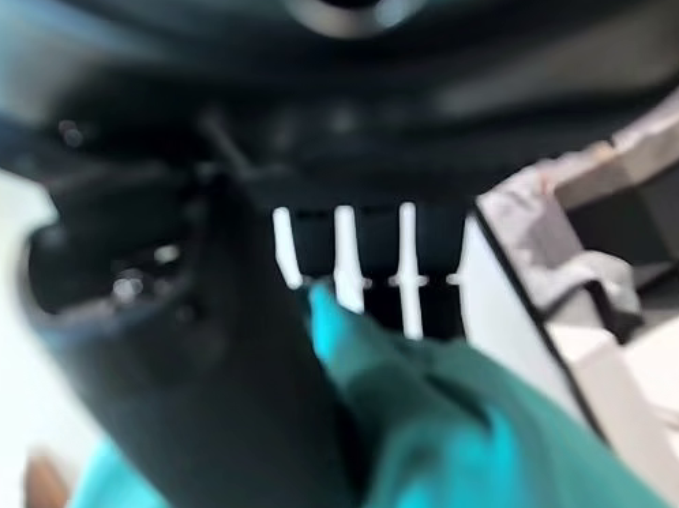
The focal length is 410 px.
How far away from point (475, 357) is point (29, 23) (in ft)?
0.254

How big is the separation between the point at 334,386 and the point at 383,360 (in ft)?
0.039

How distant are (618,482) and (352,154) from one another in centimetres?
6.2

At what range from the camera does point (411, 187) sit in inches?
2.49

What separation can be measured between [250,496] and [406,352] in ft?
0.139

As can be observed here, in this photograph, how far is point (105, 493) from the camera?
0.212 feet

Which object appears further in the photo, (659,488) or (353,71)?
(659,488)

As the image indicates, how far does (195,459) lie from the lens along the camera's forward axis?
0.052 metres

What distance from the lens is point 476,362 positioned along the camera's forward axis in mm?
69

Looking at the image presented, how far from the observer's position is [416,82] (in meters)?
0.048

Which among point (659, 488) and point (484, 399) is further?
point (659, 488)

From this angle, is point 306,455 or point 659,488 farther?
point 659,488

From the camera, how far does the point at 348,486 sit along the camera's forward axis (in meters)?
0.060

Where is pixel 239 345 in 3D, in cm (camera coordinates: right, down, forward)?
(-1.2, 1.1, 5.0)

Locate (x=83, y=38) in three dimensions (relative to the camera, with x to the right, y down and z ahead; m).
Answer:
(-0.031, -0.027, 0.055)

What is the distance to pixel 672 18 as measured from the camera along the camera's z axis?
4.8cm

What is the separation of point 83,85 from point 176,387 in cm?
3.8

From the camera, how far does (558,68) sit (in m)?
0.052

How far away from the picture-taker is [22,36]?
0.163ft

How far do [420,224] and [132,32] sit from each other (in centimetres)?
8.8

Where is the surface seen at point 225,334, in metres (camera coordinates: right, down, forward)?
(-0.013, 0.009, 0.048)
